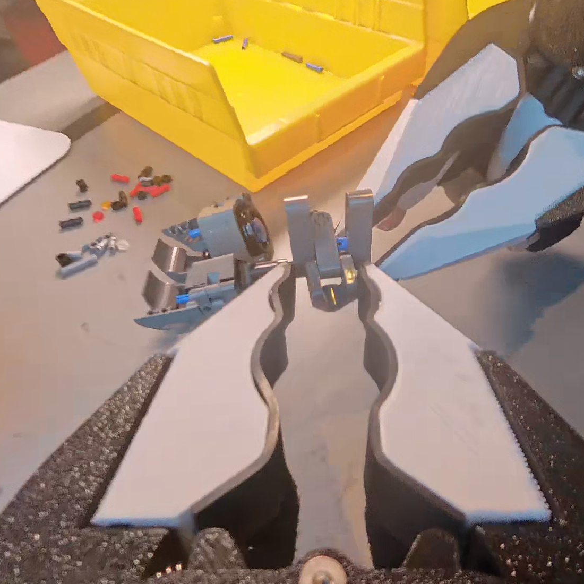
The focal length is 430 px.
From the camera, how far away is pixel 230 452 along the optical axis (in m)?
0.073

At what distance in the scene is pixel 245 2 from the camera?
1.658ft

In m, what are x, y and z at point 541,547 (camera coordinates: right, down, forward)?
(0.035, 0.036, 0.055)

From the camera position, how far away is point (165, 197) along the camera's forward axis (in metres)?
0.362

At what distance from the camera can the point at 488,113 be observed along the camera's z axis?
15.9cm

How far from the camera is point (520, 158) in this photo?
153mm

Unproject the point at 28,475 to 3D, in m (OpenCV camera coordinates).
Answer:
(-0.130, 0.093, 0.224)

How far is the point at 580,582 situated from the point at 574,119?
0.173 m

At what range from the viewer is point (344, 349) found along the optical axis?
9.64 inches

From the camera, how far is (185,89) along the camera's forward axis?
31.3 cm

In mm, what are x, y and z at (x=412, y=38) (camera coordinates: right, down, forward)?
(108, -220, 376)

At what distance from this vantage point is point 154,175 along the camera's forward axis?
0.384 metres

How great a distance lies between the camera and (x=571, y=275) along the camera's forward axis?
25.4 centimetres
